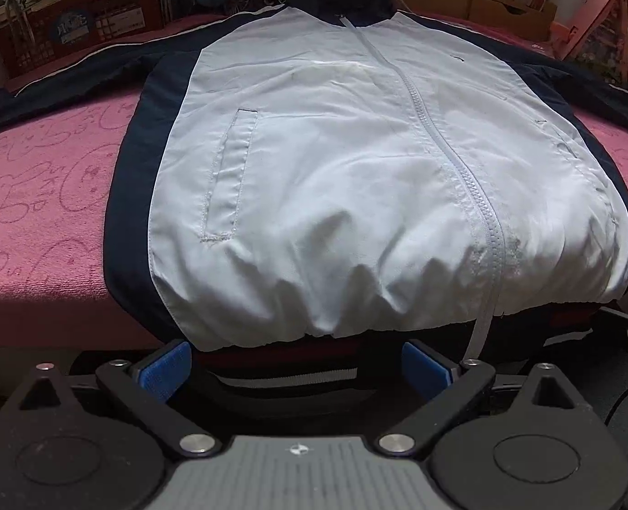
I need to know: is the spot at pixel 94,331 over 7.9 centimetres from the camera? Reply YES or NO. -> YES
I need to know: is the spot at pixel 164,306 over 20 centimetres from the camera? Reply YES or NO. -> NO
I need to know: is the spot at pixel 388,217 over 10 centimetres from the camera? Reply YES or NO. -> YES
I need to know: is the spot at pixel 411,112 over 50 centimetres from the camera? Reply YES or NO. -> NO
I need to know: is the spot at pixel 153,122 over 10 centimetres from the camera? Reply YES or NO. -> YES
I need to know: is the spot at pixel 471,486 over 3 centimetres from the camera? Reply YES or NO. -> YES
